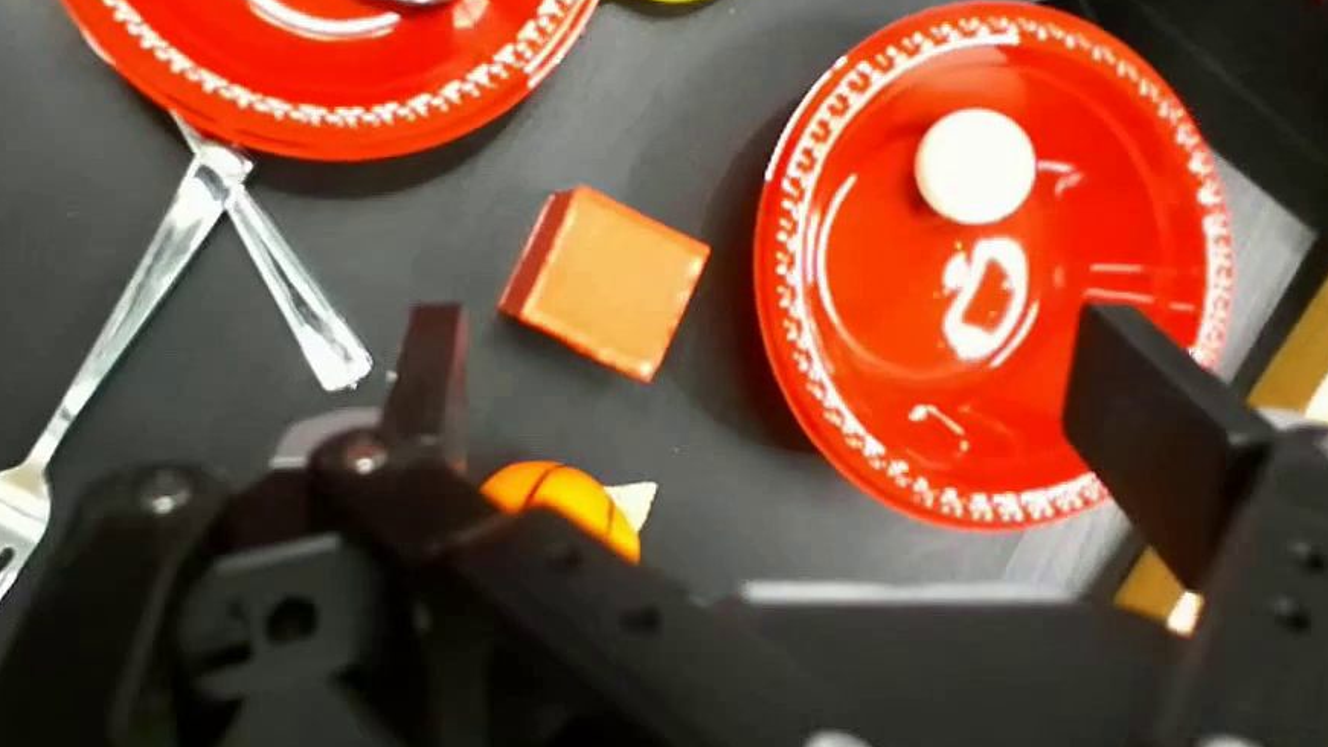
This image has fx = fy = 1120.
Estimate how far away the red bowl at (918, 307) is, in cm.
39.4
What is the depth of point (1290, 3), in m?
1.430
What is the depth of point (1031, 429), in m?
0.409
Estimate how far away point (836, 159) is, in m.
0.391
